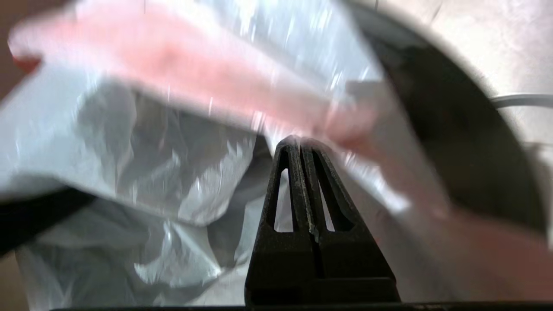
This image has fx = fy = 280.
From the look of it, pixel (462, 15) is 33.0 cm from the camera.
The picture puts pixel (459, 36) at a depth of 33.4 cm.
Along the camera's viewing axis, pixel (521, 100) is 31.7 cm out.
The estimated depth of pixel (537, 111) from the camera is 31.1 cm.
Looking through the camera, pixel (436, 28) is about 34.4 cm away.
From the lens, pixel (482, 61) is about 32.8 cm away.
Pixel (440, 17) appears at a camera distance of 34.1 cm.
